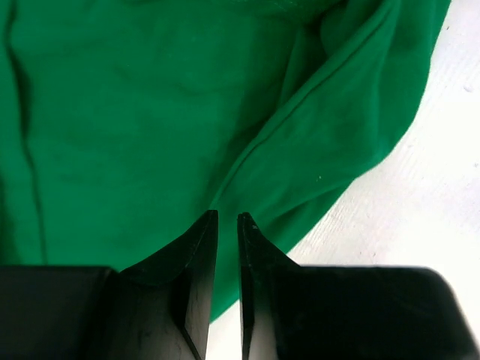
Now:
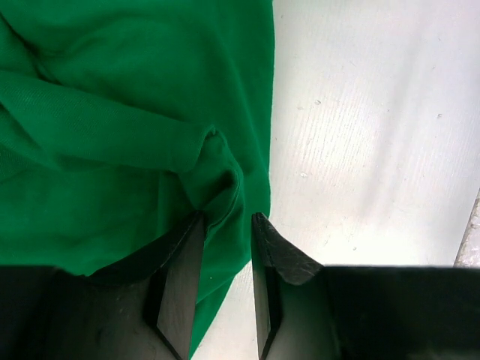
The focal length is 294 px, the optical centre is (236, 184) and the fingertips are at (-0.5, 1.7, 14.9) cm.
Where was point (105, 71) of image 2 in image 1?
out of view
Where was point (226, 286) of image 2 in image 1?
[340, 191]
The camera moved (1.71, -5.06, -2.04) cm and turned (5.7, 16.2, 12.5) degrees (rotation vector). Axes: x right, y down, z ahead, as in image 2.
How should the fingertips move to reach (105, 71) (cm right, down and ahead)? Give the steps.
Match in image 1: out of view, so can't triangulate
Depth by eye ≈ 13.6 cm
Right of the camera = (x - centre x) · depth / focal length = (105 - 236) · 13.6 / 294 = -6.1 cm
Down from the camera = (y - centre y) · depth / focal length = (71 - 184) · 13.6 / 294 = -5.2 cm
Offset = (right, down, depth) - fingertips = (-6.1, -5.2, 13.6) - (-0.5, 1.7, 14.9) = (-5.6, -6.9, -1.3) cm
Between the fingers? no
